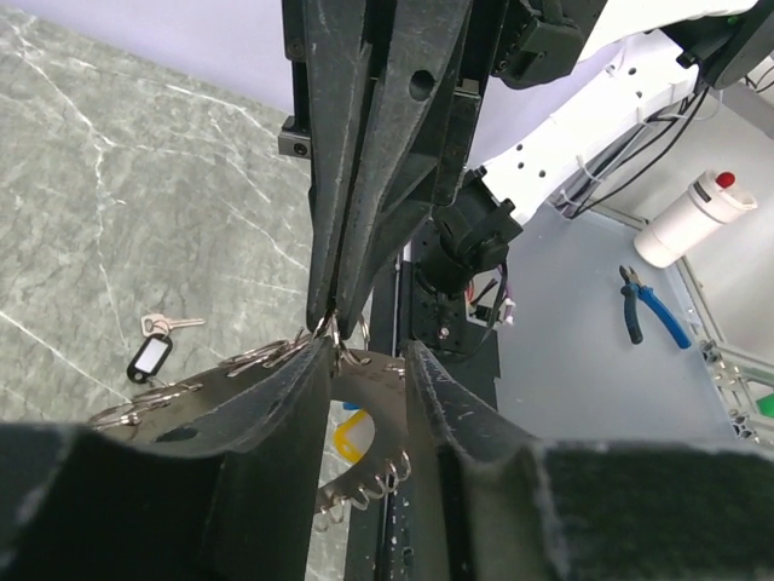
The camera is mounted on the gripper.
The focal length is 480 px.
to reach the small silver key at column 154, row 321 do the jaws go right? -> No.
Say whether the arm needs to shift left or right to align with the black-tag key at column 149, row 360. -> Left.
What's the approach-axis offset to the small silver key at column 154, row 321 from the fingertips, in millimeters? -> About 164 millimeters.
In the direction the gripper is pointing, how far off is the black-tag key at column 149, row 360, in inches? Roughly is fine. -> About 5 inches.
